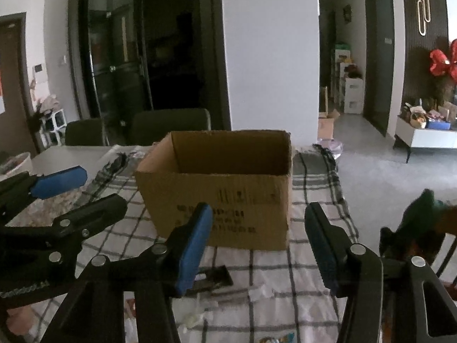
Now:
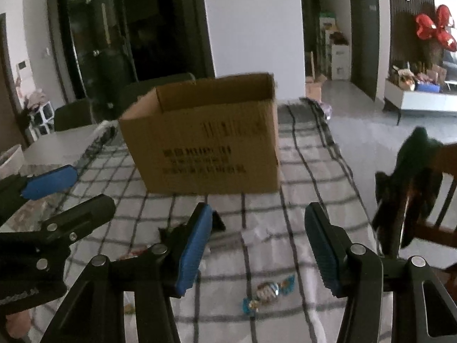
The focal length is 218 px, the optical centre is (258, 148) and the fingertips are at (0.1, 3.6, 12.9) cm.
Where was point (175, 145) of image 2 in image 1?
[189, 202]
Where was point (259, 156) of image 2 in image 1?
[270, 221]
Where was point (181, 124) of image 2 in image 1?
[197, 186]
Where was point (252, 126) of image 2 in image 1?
[267, 197]
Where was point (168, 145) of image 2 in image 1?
[183, 201]
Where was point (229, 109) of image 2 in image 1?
[246, 179]
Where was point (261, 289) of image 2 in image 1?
out of view
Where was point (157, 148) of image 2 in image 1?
[171, 202]
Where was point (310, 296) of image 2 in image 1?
out of view
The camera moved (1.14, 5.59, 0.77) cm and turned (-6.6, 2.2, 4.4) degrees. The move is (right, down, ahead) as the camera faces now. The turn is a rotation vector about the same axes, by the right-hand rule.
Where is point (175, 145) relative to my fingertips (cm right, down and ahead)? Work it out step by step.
Match in image 1: (189, 202)
Lens distortion: too large to triangulate
Depth ≈ 28.8 cm
Right of the camera ≈ -11.6 cm
Down from the camera ≈ -0.4 cm
Offset = (right, down, depth) - fingertips = (-11.6, -0.4, 28.8) - (0.1, 3.6, 12.9) = (-11.7, -4.0, 15.9) cm
Would closing now pinch that exact spot? no
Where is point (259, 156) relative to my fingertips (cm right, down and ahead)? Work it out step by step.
Match in image 1: (270, 221)
Lens distortion: too large to triangulate
Depth ≈ 29.2 cm
Right of the camera = (x - centre x) * depth / focal length = (259 - 258) * 29.2 / 218 = 0.1 cm
Down from the camera = (y - centre y) * depth / focal length = (156 - 148) * 29.2 / 218 = 1.1 cm
Offset = (right, down, depth) - fingertips = (0.1, 1.1, 29.2) - (0.1, 3.6, 12.9) = (0.0, -2.5, 16.3) cm
Would closing now pinch that exact spot? no
